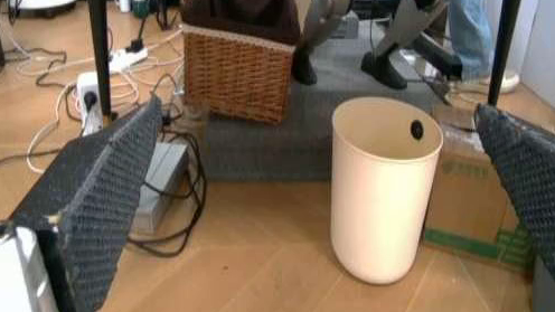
Q1. What's the 3D distance the wicker basket @ column 235, row 73 to the cream plastic bucket @ column 383, row 166? Use a full sentence.
A1. The 3D distance between the wicker basket @ column 235, row 73 and the cream plastic bucket @ column 383, row 166 comes to 492 mm.

Q2. How long is the wicker basket @ column 235, row 73? Use a full sentence.
A2. At full length, the wicker basket @ column 235, row 73 measures close to 295 mm.

Q3. Which one is closer to the lens, the cream plastic bucket @ column 383, row 166 or the wicker basket @ column 235, row 73, in this image? Use a full sentence.
A3. Between the cream plastic bucket @ column 383, row 166 and the wicker basket @ column 235, row 73, the lens is nearest to the cream plastic bucket.

Q4. the cream plastic bucket @ column 383, row 166 how wide
Use a full sentence.
A4. The physical width of the cream plastic bucket @ column 383, row 166 comes out to 194 mm.

